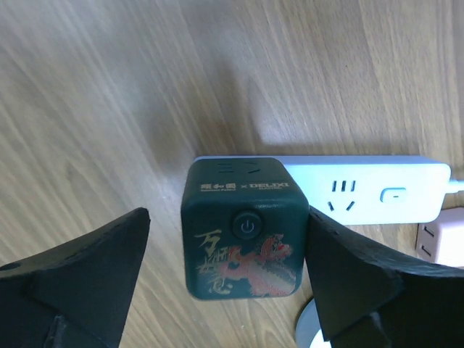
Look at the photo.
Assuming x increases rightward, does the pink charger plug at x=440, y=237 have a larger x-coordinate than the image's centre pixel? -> Yes.
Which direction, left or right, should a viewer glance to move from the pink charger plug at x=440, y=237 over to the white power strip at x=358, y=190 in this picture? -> Left.
